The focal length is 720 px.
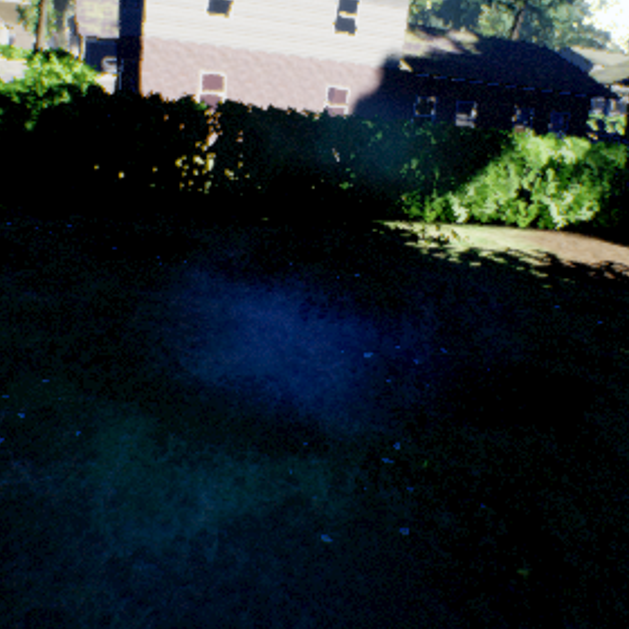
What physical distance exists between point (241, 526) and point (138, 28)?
82.6 ft

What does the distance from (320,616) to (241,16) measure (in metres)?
24.8

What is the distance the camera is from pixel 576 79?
31700 mm

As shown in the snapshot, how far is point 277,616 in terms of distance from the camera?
14.9 feet

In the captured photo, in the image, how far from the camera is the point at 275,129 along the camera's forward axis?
1433 cm

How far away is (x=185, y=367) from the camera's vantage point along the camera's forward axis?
25.2 ft

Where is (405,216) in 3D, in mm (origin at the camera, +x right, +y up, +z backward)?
(2187, 2386, -16951)

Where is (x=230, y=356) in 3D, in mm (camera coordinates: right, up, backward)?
(-921, -420, -8083)

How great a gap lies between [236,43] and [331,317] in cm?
1938

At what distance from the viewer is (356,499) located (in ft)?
18.9

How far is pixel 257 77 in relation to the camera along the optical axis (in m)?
26.5

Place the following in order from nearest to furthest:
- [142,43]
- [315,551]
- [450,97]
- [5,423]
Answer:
[315,551], [5,423], [142,43], [450,97]

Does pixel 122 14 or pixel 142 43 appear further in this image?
pixel 122 14

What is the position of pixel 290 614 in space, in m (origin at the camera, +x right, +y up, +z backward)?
(-0.13, -1.77, -4.58)

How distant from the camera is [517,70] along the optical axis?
30650mm

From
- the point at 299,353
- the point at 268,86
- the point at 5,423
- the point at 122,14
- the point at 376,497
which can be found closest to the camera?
the point at 376,497

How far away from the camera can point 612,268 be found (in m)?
14.3

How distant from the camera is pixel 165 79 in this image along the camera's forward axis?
25480mm

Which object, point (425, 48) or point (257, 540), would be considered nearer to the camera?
point (257, 540)

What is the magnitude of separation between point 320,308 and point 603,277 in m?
6.50

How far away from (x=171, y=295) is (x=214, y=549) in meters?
5.19

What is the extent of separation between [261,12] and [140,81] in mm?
5183
